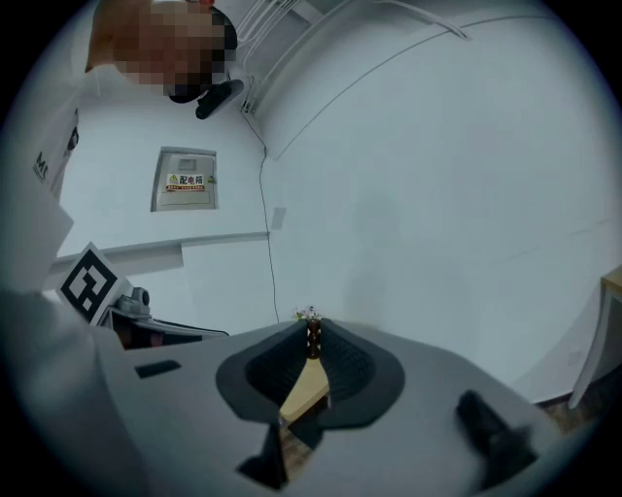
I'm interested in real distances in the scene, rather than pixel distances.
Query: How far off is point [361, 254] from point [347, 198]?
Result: ~12.7 inches
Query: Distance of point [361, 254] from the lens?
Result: ~30.6 inches
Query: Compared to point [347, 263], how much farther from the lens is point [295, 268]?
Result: ~13.6 inches
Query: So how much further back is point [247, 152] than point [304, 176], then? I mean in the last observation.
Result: ~10.1 inches
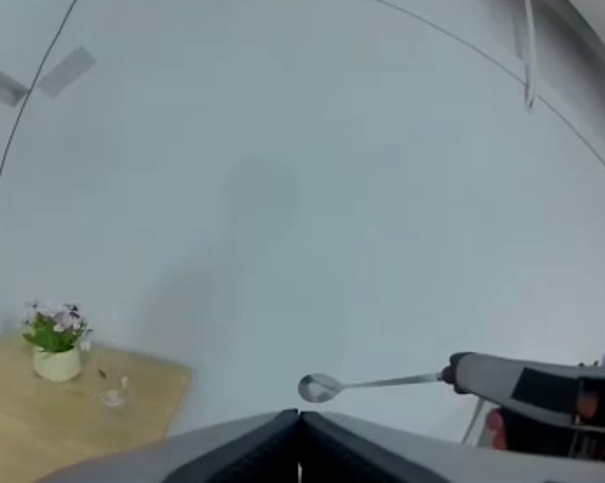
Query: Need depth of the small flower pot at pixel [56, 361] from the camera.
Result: ~17.8 inches
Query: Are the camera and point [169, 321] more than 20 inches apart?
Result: yes
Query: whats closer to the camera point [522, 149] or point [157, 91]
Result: point [157, 91]
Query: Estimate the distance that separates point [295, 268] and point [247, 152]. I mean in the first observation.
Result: ~50.1 inches
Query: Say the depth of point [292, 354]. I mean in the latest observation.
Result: ~30.2 inches
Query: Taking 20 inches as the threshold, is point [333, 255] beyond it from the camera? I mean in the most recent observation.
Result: yes
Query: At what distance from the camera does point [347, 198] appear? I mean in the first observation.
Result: ~31.5 inches
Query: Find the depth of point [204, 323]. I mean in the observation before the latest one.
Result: ~30.5 inches
